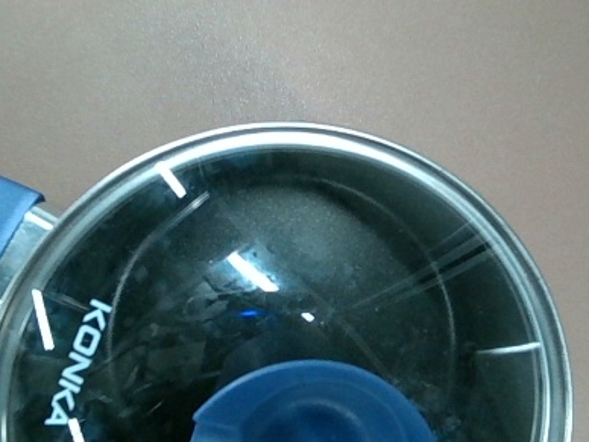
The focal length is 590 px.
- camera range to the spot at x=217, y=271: 18.2 centimetres
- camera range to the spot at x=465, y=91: 25.5 centimetres
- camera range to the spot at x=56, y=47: 24.4 centimetres
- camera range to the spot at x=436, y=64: 25.4 centimetres
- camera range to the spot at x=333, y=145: 16.8 centimetres
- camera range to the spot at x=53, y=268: 16.6 centimetres
